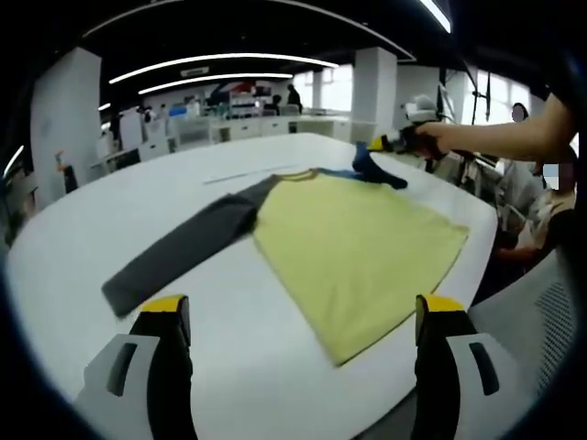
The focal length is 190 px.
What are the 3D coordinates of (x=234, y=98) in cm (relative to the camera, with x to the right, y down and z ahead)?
(-193.3, -341.1, 461.6)

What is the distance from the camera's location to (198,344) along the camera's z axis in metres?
0.144

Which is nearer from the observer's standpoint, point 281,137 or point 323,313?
point 323,313

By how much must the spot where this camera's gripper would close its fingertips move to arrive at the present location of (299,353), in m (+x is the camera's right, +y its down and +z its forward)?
(0.001, 0.075, 0.023)

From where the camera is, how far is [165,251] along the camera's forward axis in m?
0.253

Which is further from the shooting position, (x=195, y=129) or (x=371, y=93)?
(x=371, y=93)

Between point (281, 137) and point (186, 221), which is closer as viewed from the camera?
point (186, 221)

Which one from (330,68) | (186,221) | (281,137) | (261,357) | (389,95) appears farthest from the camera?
(330,68)

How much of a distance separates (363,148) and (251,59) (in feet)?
19.151

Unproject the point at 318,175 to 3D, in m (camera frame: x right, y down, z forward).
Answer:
(0.046, -0.112, 0.519)

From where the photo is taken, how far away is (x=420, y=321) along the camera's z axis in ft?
0.267

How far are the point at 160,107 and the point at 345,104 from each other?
219.50 inches

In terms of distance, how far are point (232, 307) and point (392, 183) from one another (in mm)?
477

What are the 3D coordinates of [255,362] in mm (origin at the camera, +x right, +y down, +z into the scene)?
(-42, 132, 136)

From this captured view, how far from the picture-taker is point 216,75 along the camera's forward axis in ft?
14.125

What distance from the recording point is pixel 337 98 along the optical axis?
15.248 ft

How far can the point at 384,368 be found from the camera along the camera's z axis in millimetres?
124

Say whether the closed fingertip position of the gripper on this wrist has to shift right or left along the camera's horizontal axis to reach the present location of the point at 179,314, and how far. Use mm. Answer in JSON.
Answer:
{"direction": "left", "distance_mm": 57}

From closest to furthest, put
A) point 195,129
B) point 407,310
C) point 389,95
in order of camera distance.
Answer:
point 407,310 → point 195,129 → point 389,95

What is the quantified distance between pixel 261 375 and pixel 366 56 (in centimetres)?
493.9

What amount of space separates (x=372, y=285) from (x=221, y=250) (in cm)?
21.5

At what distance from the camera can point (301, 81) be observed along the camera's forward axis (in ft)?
17.719

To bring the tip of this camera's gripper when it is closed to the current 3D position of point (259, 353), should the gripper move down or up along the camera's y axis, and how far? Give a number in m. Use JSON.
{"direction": "down", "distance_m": 0.076}

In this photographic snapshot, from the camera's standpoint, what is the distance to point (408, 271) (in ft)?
0.757

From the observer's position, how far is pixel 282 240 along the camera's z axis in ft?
0.953

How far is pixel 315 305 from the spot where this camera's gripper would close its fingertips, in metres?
0.085

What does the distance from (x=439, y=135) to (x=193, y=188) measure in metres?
0.599
